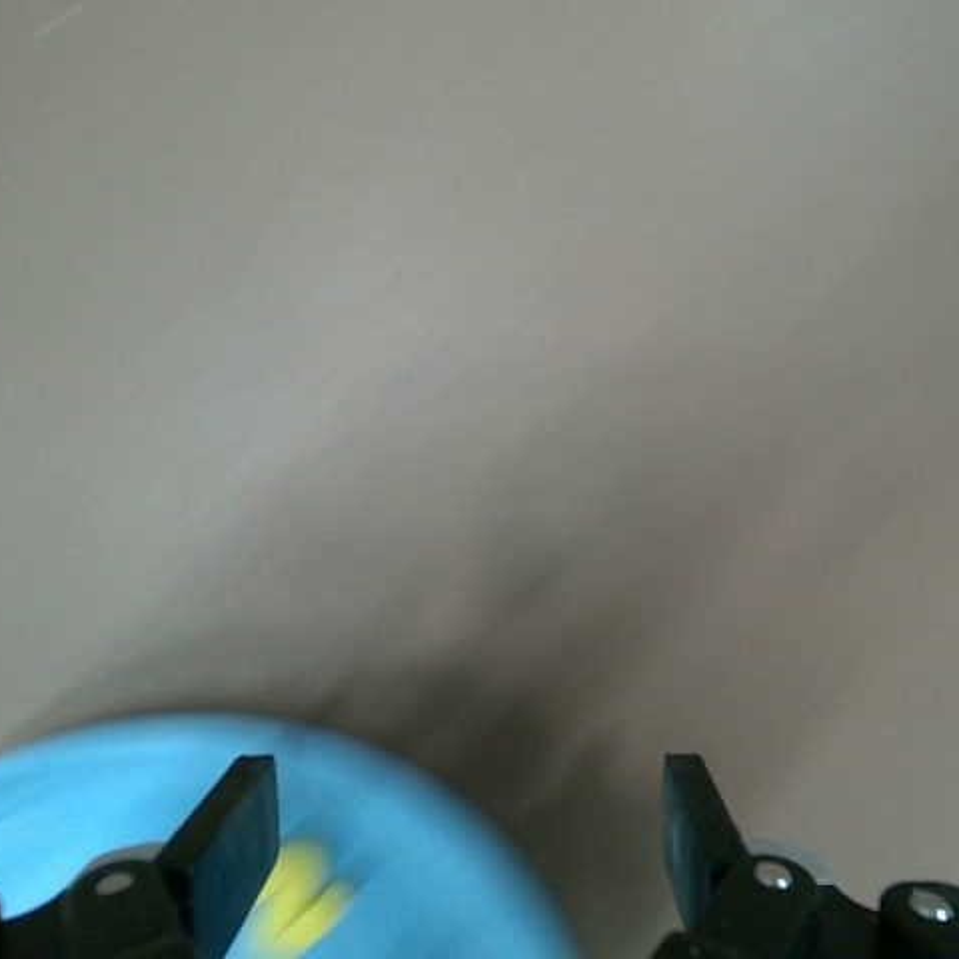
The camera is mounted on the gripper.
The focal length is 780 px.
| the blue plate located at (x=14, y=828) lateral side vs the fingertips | left |
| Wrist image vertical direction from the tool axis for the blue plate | down |
